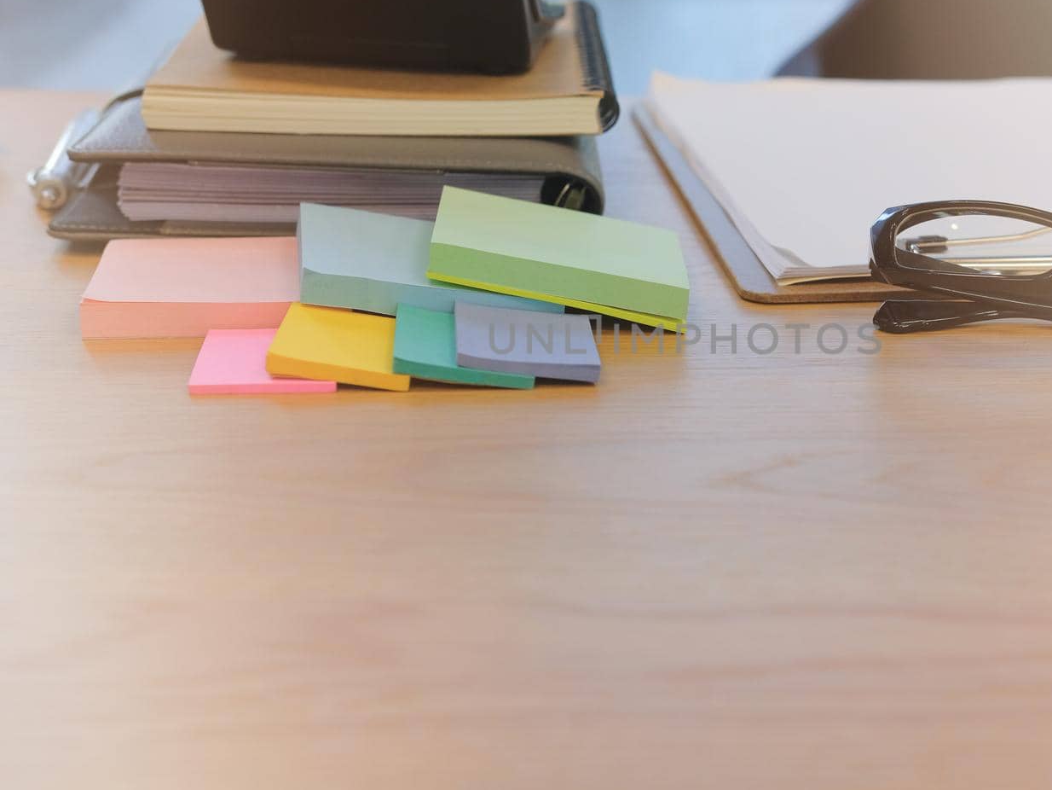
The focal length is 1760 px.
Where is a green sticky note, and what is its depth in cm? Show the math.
Pixel: (561, 258)
Edge pixels: (433, 230), (689, 288)
Size in pixels = √((689 - 433)² + (288 - 230)²) = 262 px
Real size ≈ 7.7 cm
Distance = focal length · real size / size in pixels = 1760 · 7.7 / 262 = 51.7 cm
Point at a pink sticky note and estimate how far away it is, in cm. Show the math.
Pixel: (190, 287)
Edge pixels: (81, 300), (297, 273)
Size in pixels = √((297 - 81)² + (300 - 273)²) = 218 px
Real size ≈ 6.4 cm
Distance = focal length · real size / size in pixels = 1760 · 6.4 / 218 = 51.7 cm
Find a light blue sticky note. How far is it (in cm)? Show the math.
Pixel: (381, 264)
Edge pixels: (299, 241), (561, 311)
Size in pixels = √((561 - 299)² + (311 - 241)²) = 271 px
Real size ≈ 7.8 cm
Distance = focal length · real size / size in pixels = 1760 · 7.8 / 271 = 50.7 cm
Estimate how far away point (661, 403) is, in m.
0.49
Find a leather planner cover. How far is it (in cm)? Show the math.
Pixel: (302, 154)
Edge pixels: (72, 159), (597, 154)
Size in pixels = √((597 - 72)² + (159 - 154)²) = 525 px
Real size ≈ 16.7 cm
Distance = focal length · real size / size in pixels = 1760 · 16.7 / 525 = 56.0 cm
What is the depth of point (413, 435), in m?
0.47
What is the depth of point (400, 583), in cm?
41.6
